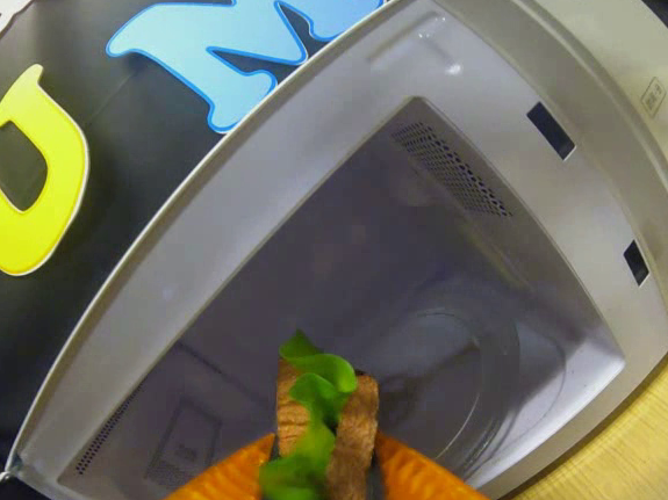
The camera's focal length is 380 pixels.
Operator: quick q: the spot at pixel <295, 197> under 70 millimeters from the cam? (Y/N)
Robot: N.
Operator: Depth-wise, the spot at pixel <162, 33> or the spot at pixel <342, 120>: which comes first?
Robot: The spot at pixel <342, 120> is nearer the lens.
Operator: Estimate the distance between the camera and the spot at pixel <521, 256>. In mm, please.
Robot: 173 millimeters.
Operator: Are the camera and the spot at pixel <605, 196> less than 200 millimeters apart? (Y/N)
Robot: Y.
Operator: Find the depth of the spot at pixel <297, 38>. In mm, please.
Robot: Approximately 451 millimeters.
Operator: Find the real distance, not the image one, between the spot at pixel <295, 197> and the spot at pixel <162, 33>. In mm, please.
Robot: Just about 540 millimeters.
